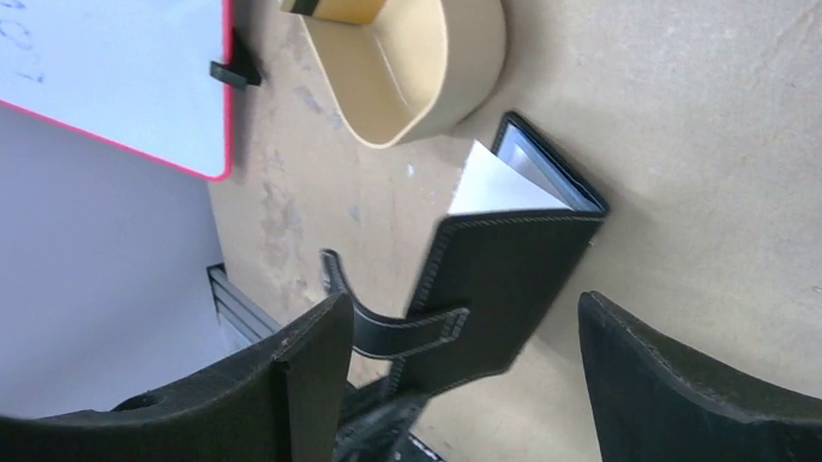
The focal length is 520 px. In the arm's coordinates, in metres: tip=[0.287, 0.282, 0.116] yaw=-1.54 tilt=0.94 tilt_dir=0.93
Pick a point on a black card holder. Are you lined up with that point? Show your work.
Black card holder: at (504, 255)
Where the gripper would land if lowered straight down: (651, 224)
Offset right in the picture ≈ -0.023 m
Offset up in the picture ≈ -0.003 m
Picture right, in the arm's axes = (cos(yaw), sin(yaw)) = (cos(-1.54), sin(-1.54)) = (0.031, -1.000)
Picture up, in the arm's axes = (-sin(yaw), cos(yaw)) = (1.000, 0.031)
Move = offset right × picture right + offset up × picture up = -0.023 × (0.031, -1.000) + (-0.003) × (1.000, 0.031) = (-0.004, 0.023) m
New position = tip + move = (0.287, 0.282) + (-0.004, 0.023) = (0.283, 0.305) m
Length of the move = √((-0.004)² + 0.023²) = 0.023 m
Lined up (within 0.02 m)? 0.023 ≥ 0.02, so no
